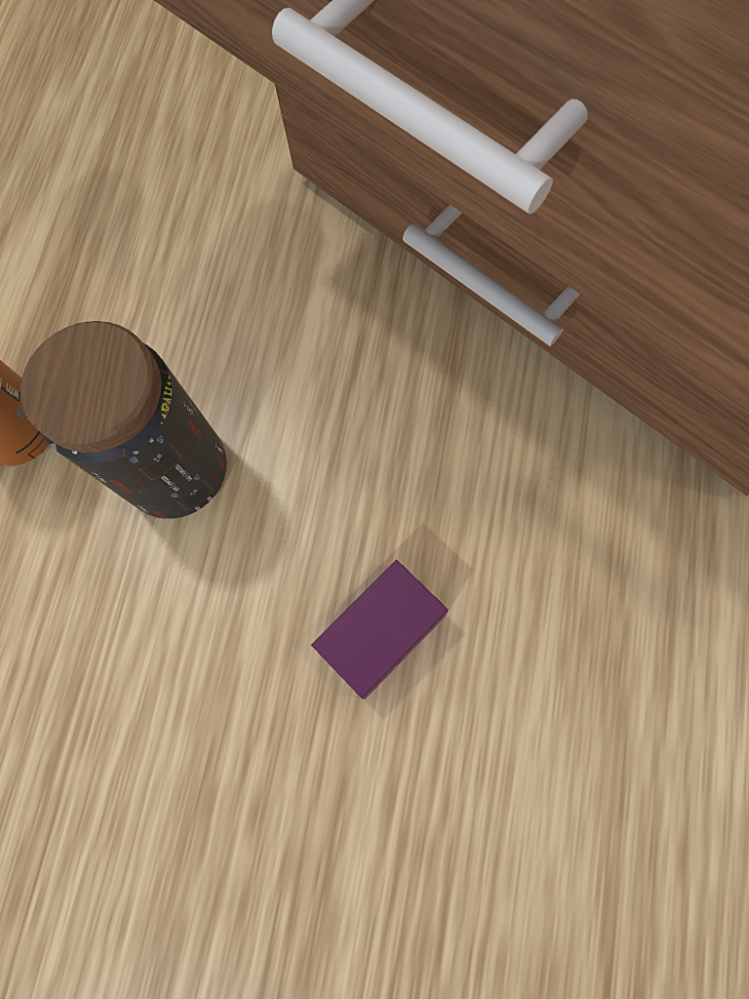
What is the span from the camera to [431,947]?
14.26 inches

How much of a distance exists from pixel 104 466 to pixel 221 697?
0.153m

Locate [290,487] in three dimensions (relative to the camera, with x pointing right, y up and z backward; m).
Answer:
(-0.053, 0.008, -0.437)

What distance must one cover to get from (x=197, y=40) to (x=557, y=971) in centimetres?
67.1

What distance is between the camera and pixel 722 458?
0.396m

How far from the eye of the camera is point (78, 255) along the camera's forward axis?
19.44 inches

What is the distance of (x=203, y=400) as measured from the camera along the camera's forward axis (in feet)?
1.499

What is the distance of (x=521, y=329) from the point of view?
0.441m

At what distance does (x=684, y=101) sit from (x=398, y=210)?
0.275m

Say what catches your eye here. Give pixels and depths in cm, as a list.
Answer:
- block (379, 629): 38.1 cm

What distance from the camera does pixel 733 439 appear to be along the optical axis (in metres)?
0.375

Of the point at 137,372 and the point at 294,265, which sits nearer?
the point at 137,372

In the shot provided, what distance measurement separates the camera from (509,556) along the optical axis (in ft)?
1.370

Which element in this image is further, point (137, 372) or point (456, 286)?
point (456, 286)

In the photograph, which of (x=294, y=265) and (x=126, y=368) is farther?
(x=294, y=265)

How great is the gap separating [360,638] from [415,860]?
122mm

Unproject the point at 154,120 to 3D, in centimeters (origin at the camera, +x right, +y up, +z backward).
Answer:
(-16.6, 28.6, -52.4)

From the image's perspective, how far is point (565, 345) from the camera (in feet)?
1.379
